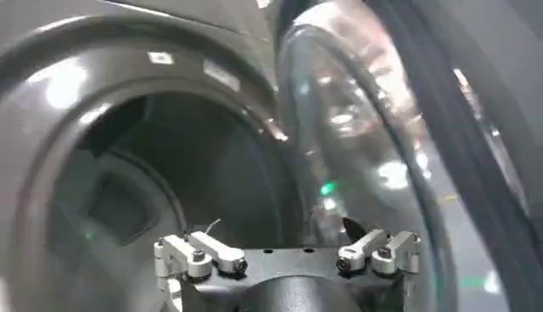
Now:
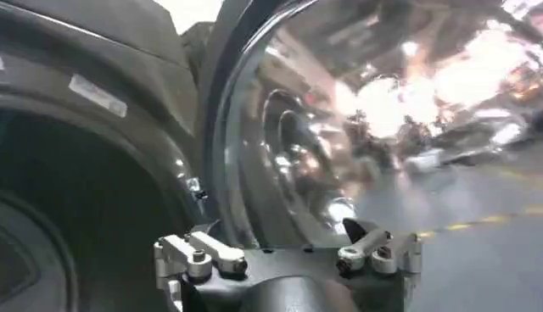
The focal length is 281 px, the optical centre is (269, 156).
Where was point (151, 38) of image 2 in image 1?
[249, 22]
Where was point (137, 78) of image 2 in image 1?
[244, 58]
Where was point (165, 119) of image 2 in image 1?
[266, 91]
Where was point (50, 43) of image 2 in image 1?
[193, 39]
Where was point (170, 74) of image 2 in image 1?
[264, 51]
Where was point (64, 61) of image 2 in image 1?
[201, 51]
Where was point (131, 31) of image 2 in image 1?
[236, 19]
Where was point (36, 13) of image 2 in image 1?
[185, 18]
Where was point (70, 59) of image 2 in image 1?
[205, 49]
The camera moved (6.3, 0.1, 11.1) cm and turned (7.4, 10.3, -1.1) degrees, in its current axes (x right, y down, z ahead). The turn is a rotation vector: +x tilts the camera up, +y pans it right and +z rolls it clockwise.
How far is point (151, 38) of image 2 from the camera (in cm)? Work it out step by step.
Same point in image 1: (249, 22)
Lens distortion: small
Corrected for the turn = (249, 22) rotated by (-7.4, -10.3, 1.1) degrees = (202, 60)
Parallax in x = 202 − 151 = 51 px
Pixels from centre = 202 − 269 = -67 px
Depth = (focal length × move right − pixels from centre × move ahead) / parallax = (281 × 6.3 − (-67) × 11.1) / 51 = (1770.3 − (-743.7)) / 51 = 2514 / 51 = 49.3 cm
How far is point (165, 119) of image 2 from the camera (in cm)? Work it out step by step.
Same point in image 1: (266, 91)
Lens distortion: small
Corrected for the turn = (266, 91) rotated by (-7.4, -10.3, 1.1) degrees = (216, 127)
Parallax in x = 216 − 165 = 51 px
Pixels from centre = 216 − 269 = -53 px
Depth = (focal length × move right − pixels from centre × move ahead) / parallax = (281 × 6.3 − (-53) × 11.1) / 51 = (1770.3 − (-588.3)) / 51 = 2358.6 / 51 = 46.2 cm
